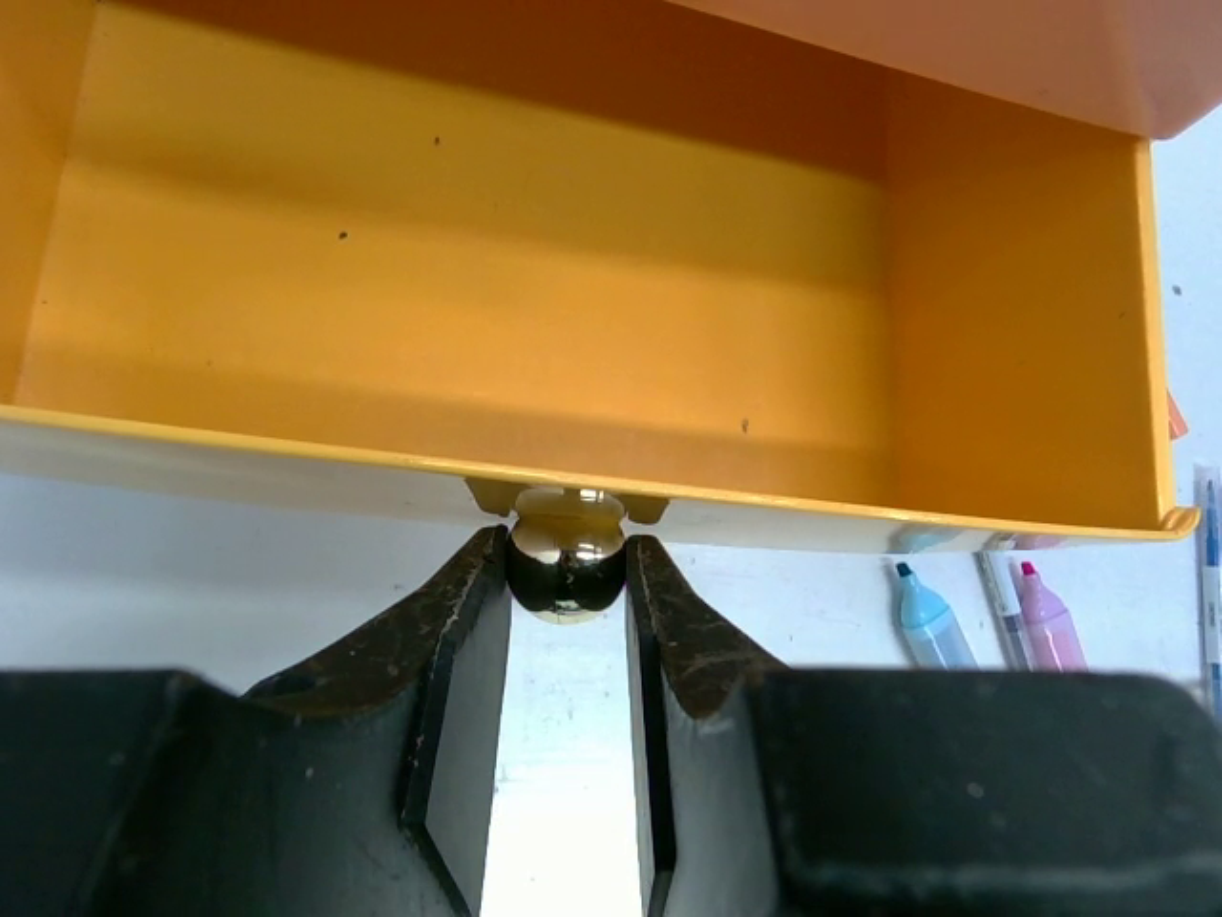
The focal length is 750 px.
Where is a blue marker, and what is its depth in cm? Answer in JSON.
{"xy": [930, 631], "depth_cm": 30.7}
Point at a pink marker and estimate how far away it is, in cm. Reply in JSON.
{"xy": [1045, 616], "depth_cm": 33.0}
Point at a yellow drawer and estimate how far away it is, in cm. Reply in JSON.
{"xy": [625, 247], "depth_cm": 19.0}
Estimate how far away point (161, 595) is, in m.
0.230
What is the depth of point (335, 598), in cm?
24.6
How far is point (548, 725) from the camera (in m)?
0.263
